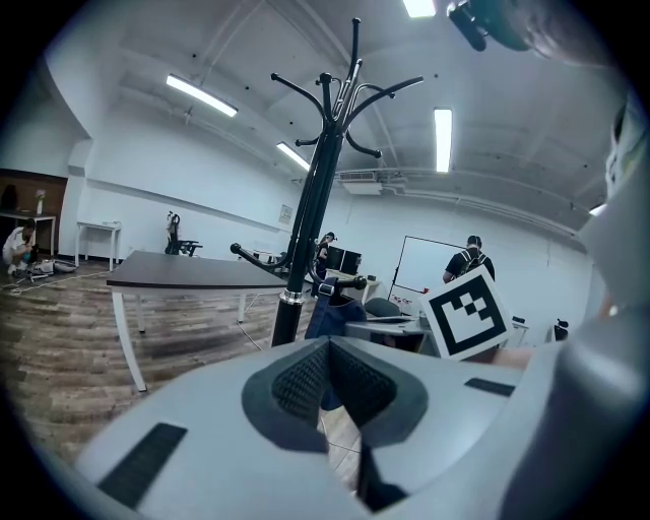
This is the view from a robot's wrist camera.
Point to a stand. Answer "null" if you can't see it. (311, 213)
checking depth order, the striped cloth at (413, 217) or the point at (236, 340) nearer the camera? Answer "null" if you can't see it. null
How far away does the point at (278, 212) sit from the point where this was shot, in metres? 4.39 m.
